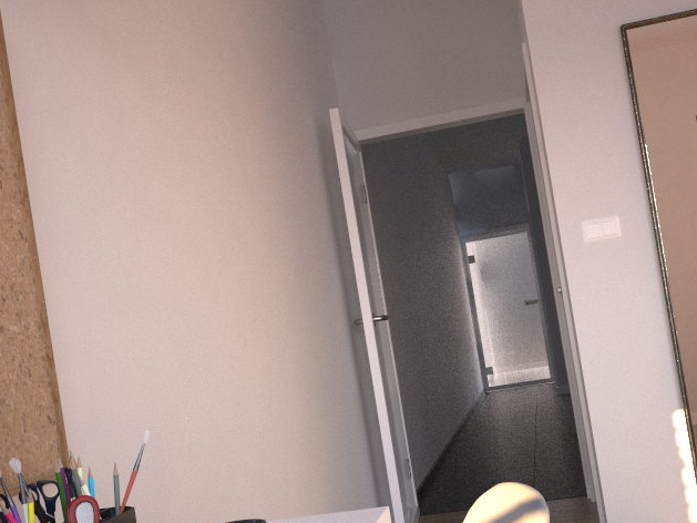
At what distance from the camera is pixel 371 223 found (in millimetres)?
5366

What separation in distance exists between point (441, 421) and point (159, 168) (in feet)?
18.0

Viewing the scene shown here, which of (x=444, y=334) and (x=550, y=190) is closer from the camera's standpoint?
(x=550, y=190)

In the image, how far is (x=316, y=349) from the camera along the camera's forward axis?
12.7ft

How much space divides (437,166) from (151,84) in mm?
9032

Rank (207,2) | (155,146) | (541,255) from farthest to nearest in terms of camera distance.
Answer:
(541,255) > (207,2) > (155,146)

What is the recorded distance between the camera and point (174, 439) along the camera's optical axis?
229 centimetres

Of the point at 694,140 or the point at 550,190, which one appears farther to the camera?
the point at 550,190

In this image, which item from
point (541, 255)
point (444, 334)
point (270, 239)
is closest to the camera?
point (270, 239)

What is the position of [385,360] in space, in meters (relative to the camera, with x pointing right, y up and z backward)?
(0.18, -0.50, -4.89)

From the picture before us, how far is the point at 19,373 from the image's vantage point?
5.18ft

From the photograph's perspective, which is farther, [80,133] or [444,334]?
[444,334]

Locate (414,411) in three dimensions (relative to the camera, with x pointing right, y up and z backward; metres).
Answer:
(0.43, -0.97, -6.30)

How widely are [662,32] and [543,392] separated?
8.33m

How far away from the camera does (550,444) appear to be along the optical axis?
721cm

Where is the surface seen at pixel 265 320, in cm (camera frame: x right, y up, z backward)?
(-27, -20, -324)

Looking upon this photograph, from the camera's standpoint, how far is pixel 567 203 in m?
3.74

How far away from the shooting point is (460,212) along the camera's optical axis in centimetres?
1317

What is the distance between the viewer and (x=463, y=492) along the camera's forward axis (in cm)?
579

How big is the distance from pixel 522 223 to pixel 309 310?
9.47 meters

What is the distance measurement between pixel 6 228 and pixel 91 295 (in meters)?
0.40

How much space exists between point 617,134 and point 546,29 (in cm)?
48

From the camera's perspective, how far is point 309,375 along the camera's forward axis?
3702mm
